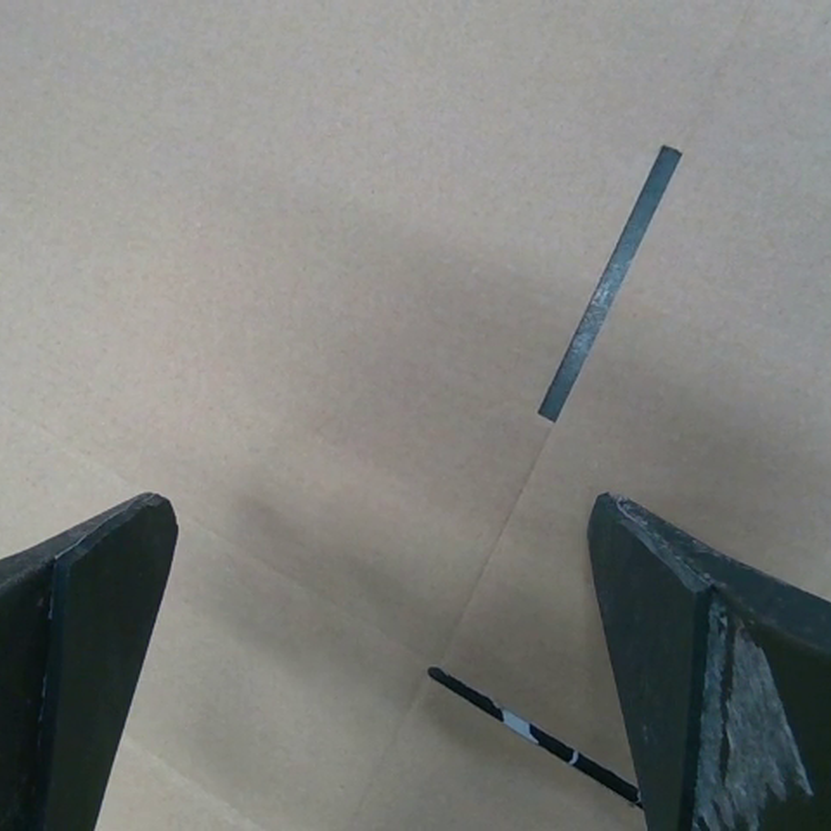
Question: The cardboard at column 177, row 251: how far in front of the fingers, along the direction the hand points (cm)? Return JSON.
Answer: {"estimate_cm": 7.1}

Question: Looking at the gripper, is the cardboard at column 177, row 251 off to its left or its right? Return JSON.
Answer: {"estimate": "left"}

